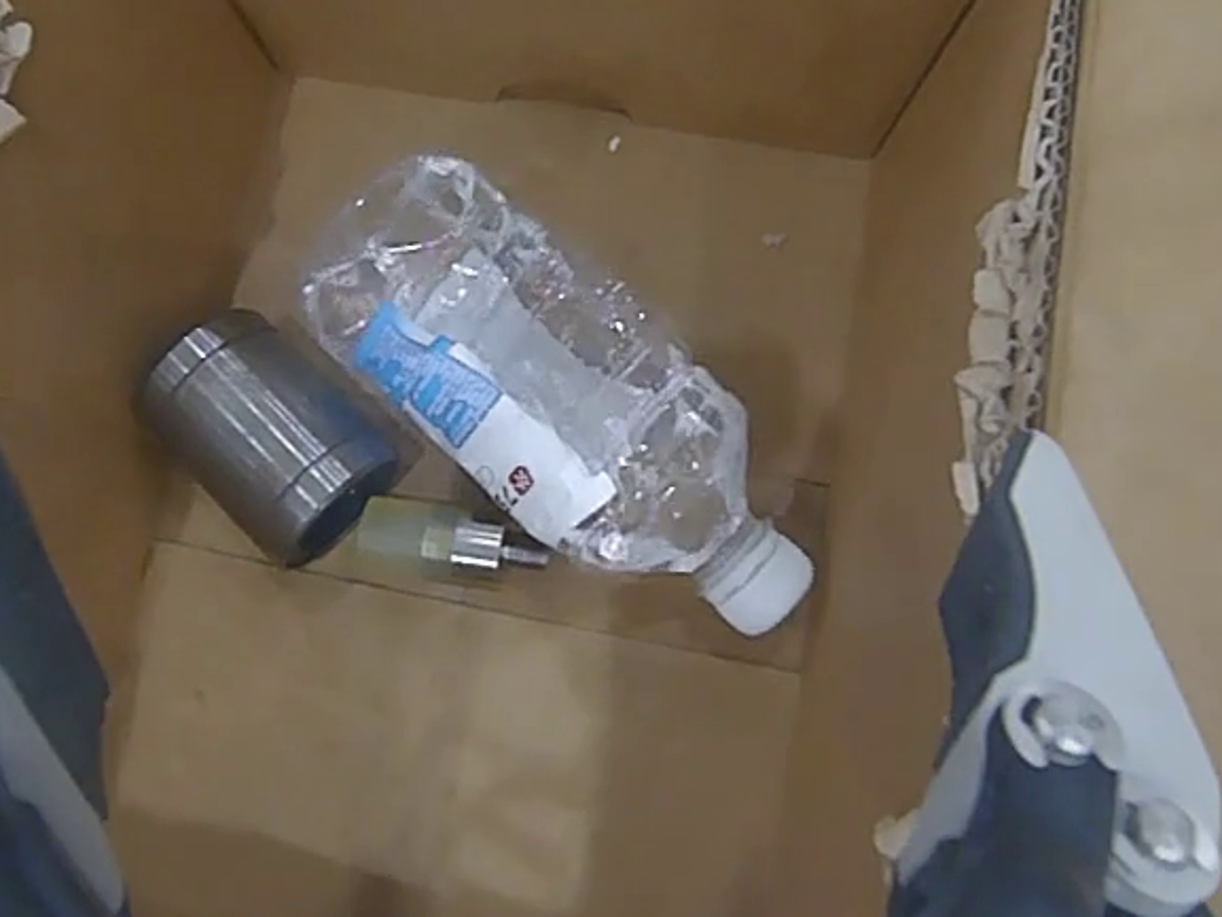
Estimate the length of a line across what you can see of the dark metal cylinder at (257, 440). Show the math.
Actual size ≈ 5.1 cm
Edges: (206, 486), (331, 375)
Size in pixels = √((331 − 206)² + (486 − 375)²) = 167 px
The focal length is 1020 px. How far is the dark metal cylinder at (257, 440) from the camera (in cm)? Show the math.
Distance = focal length × actual size ÷ size in pixels = 1020 × 5.1 ÷ 167 = 31.1 cm
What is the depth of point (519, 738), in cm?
32.6
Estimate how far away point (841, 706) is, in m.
0.271
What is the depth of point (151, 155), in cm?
29.9
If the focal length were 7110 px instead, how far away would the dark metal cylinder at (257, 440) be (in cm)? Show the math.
Distance = focal length × actual size ÷ size in pixels = 7110 × 5.1 ÷ 167 = 217.1 cm
